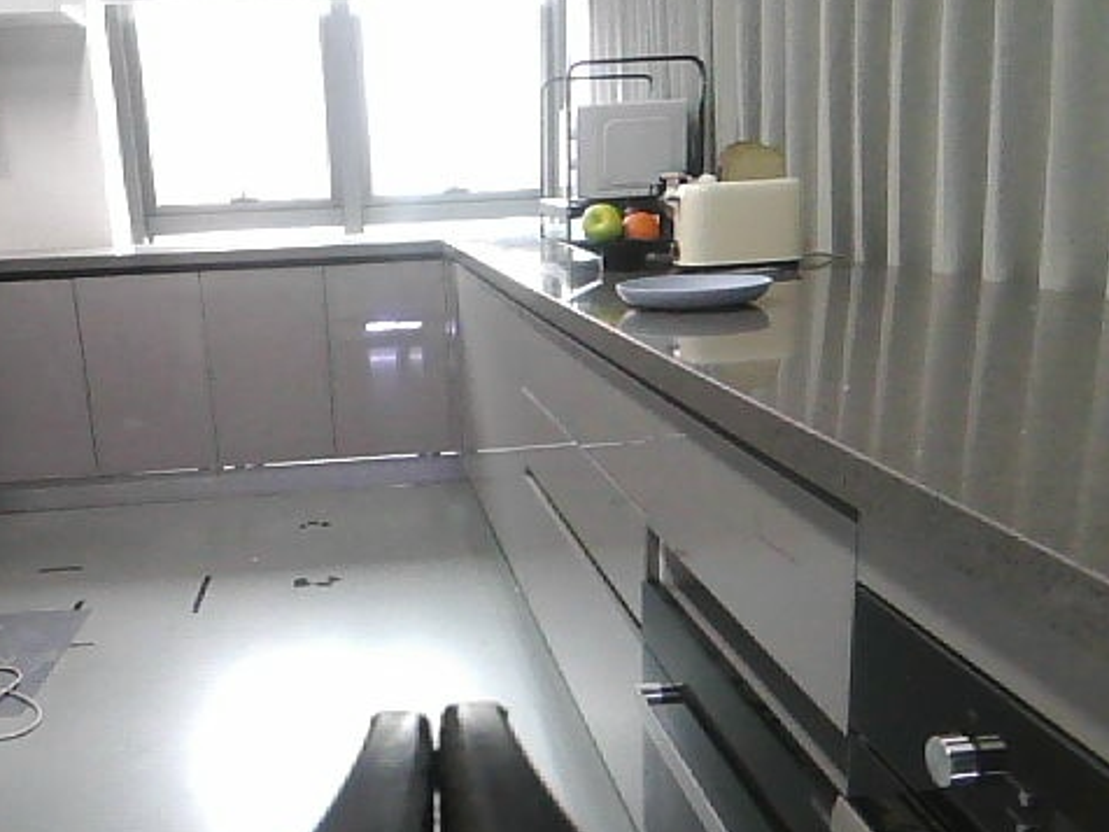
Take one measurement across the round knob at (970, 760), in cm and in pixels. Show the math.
Physical span: about 4.9 cm
Edge pixels: (926, 760), (1005, 760)
Apparent span = 1005 - 926 = 79 px
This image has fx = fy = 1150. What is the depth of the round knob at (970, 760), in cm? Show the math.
Depth = focal length * physical span / apparent span = 1150 * 4.9 / 79 = 71.3 cm
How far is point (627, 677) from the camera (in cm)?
165.6
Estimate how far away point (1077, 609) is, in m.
0.572
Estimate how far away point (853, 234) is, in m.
2.195
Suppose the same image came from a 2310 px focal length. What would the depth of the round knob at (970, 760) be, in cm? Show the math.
Depth = focal length * physical span / apparent span = 2310 * 4.9 / 79 = 143.3 cm
